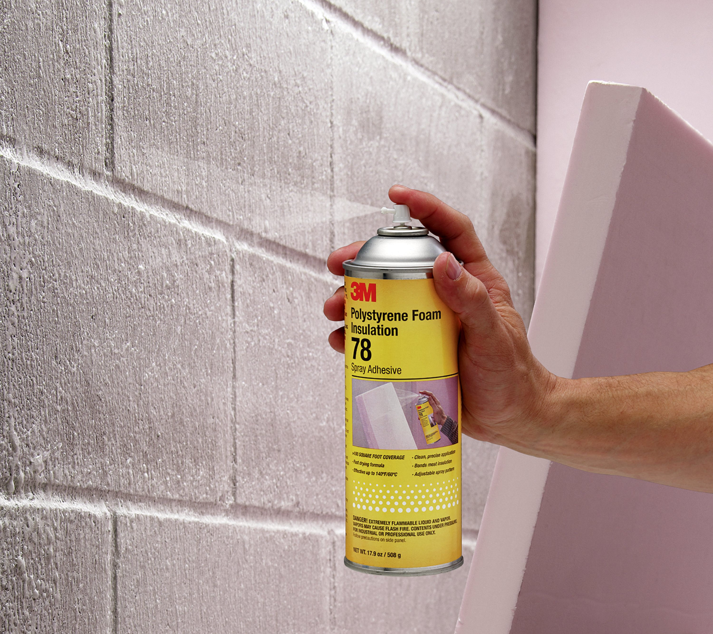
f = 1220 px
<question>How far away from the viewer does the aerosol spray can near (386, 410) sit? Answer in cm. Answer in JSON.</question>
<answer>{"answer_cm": 69.0}</answer>
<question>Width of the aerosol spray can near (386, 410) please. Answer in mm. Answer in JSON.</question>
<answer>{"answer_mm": 63}</answer>
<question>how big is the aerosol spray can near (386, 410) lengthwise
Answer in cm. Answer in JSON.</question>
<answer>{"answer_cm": 20.8}</answer>
